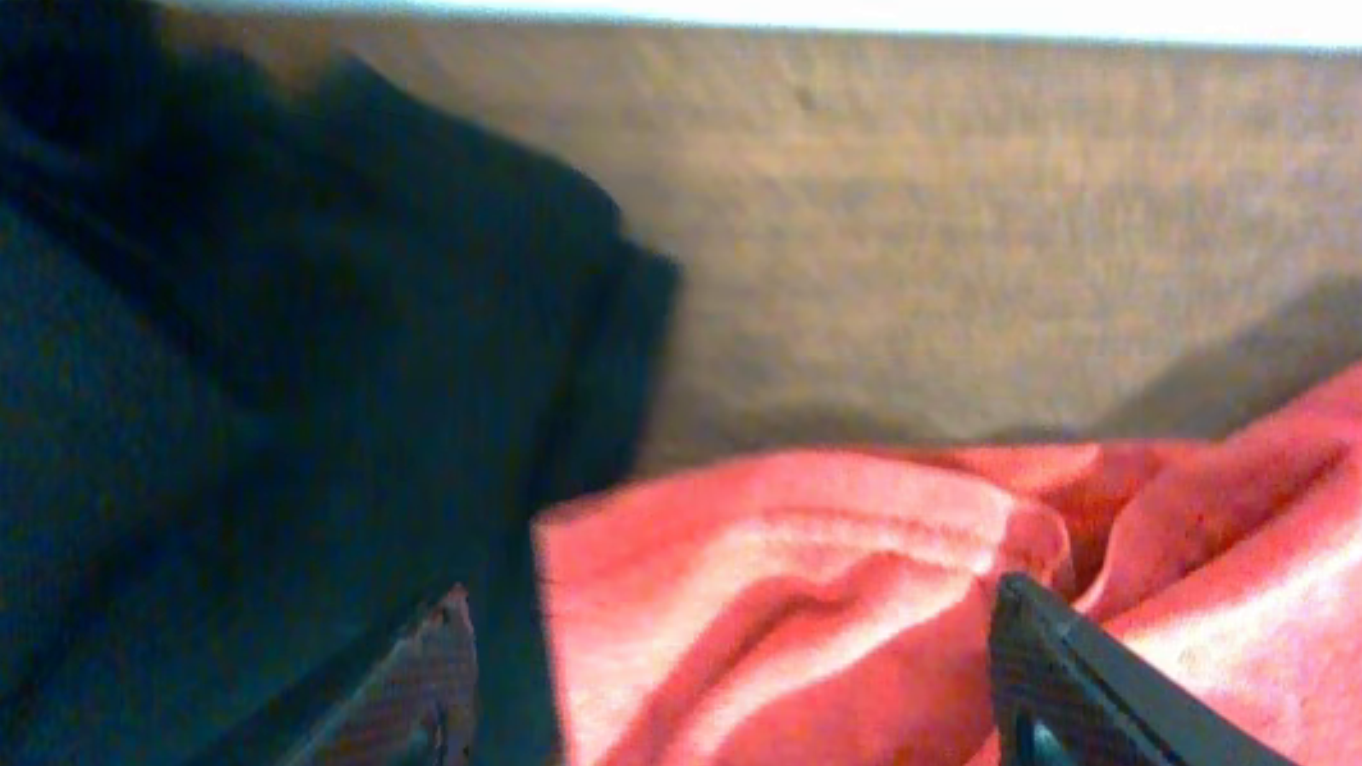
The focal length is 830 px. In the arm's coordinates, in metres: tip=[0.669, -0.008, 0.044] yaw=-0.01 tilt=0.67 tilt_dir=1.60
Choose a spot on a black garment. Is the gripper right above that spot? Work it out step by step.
Black garment: at (221, 377)
Where the gripper would land: (738, 592)
Offset right in the picture ≈ -0.075 m
Offset up in the picture ≈ 0.031 m
Picture right, in the arm's axes = (cos(yaw), sin(yaw)) = (cos(-0.01), sin(-0.01)) = (1.000, -0.010)
Picture up, in the arm's axes = (-sin(yaw), cos(yaw)) = (0.010, 1.000)
Move = offset right · picture right + offset up · picture up = -0.075 · (1.000, -0.010) + 0.031 · (0.010, 1.000) = (-0.075, 0.032) m
Goal = tip + move = (0.669, -0.008) + (-0.075, 0.032) = (0.594, 0.024) m
Length of the move = √((-0.075)² + 0.032²) = 0.082 m
Lined up (within 0.02 m)? 0.082 ≥ 0.02, so no
